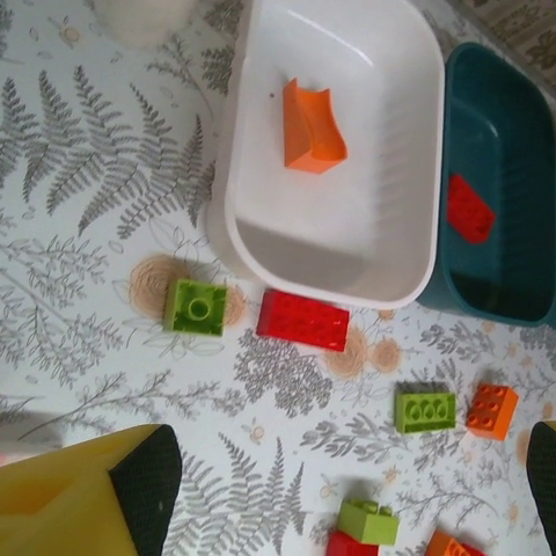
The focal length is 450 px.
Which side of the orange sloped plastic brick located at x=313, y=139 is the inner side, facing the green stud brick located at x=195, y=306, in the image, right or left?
Left.

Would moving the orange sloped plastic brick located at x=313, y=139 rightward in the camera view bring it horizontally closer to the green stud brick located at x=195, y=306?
No.

